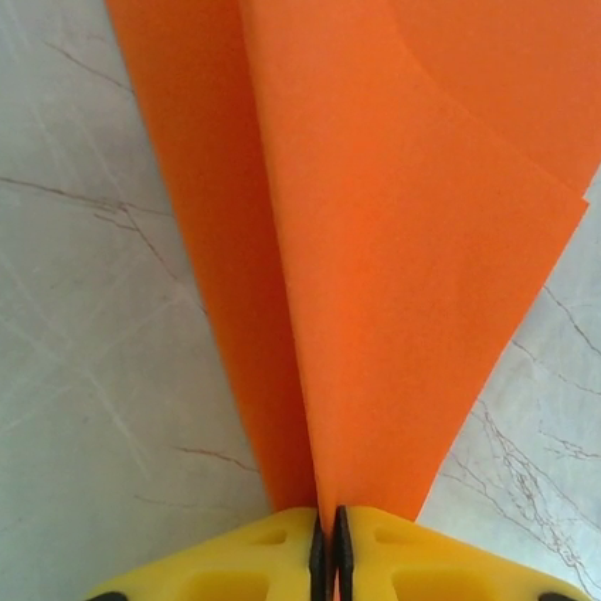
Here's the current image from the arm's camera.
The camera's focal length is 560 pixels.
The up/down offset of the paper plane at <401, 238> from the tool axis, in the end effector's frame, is 4.6 cm up.
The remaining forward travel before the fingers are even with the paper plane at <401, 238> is 1.8 cm.
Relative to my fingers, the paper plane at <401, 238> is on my right.
